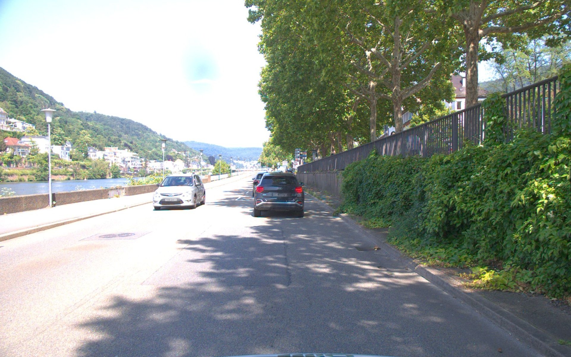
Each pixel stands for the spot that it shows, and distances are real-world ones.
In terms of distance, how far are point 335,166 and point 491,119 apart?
862 inches

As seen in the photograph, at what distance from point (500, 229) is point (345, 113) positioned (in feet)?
109

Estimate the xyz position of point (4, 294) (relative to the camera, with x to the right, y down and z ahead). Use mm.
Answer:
(-3717, 1466, 6241)

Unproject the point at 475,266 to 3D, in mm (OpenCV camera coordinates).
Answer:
(2780, 1293, 7200)

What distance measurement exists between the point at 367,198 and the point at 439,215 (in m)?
8.37

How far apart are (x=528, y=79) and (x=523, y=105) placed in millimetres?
68401

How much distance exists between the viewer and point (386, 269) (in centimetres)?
827

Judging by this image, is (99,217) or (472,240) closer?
(472,240)

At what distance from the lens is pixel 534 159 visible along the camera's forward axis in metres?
6.01

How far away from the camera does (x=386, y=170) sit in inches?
520

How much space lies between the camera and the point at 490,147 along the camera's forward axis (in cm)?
776

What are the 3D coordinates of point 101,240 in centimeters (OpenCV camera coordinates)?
(-450, 147, 1145)

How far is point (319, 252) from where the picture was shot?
31.9 ft

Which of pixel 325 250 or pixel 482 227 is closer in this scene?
pixel 482 227

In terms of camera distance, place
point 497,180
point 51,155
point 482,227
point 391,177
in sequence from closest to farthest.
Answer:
point 497,180
point 482,227
point 391,177
point 51,155

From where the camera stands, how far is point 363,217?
1553 cm

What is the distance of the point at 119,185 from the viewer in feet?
110

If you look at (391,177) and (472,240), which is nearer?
(472,240)

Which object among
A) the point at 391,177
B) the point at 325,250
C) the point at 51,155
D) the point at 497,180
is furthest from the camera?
the point at 51,155

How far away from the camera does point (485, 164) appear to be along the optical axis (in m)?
7.24

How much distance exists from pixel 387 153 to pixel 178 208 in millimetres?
9932

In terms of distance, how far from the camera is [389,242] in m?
10.0

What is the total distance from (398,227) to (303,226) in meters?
4.52
